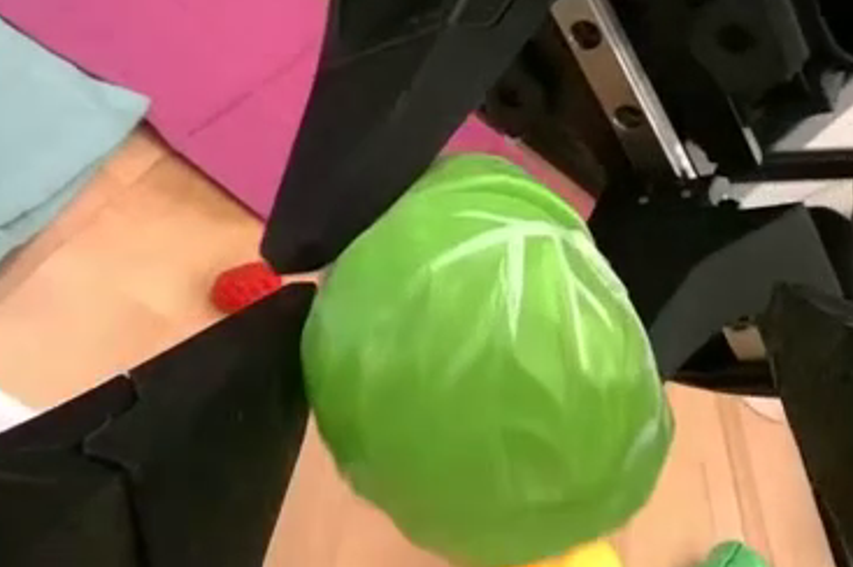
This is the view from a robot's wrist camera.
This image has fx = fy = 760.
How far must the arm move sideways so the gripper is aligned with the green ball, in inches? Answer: 0.3 inches left
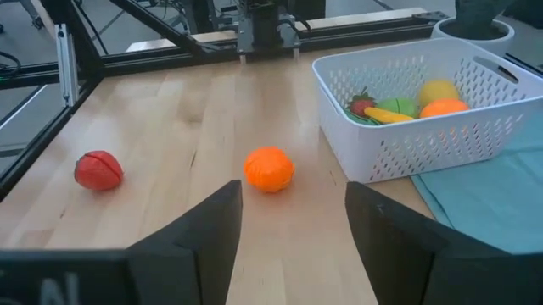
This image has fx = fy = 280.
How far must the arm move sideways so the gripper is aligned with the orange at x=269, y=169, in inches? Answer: 0.5 inches left
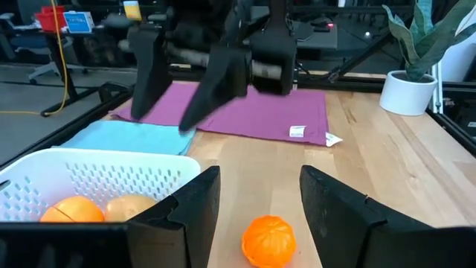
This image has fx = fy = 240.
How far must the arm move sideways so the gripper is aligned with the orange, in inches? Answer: 0.7 inches right
